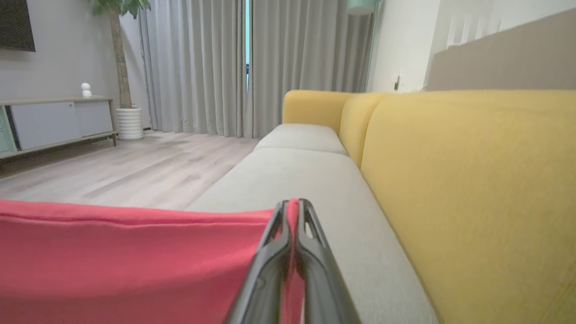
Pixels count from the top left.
Give me the range from the camera to the wooden floor seen at (134, 168). In m, please. Just the number.
1.98
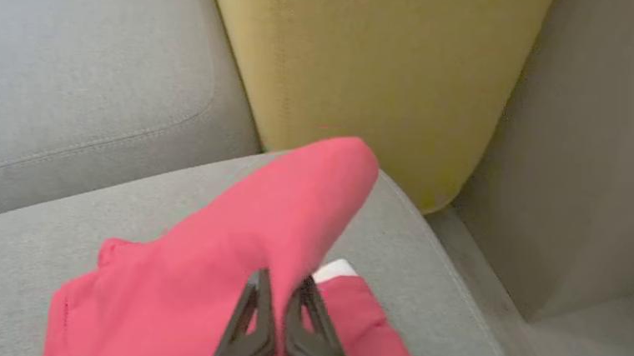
Give me the range from the camera to the yellow backrest seen at (366, 16). In m, please. Just the number.
0.39
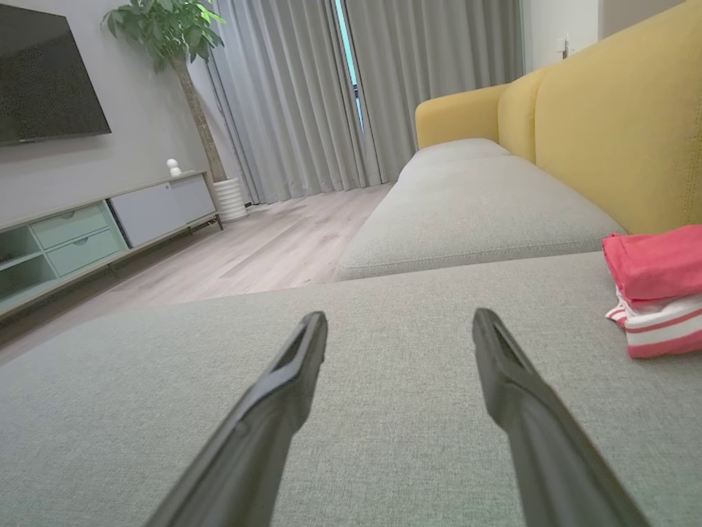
Give me the range from the camera to the spot at pixel (654, 490). In m, please. Just the number.
0.15
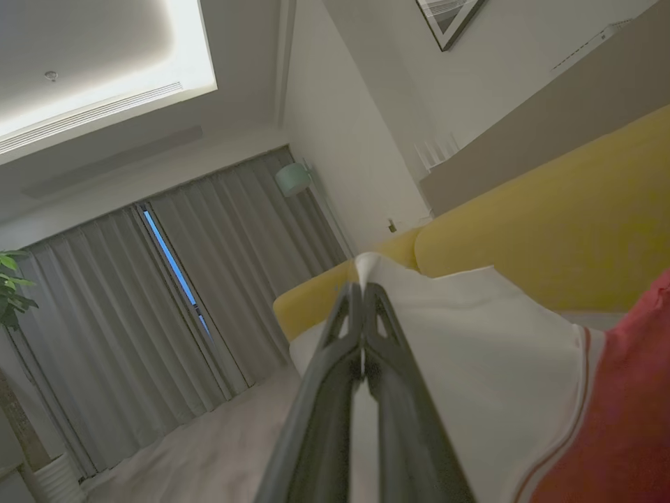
Give me the range from the camera to the spot at pixel (169, 235). In m, please. Just the number.
3.35
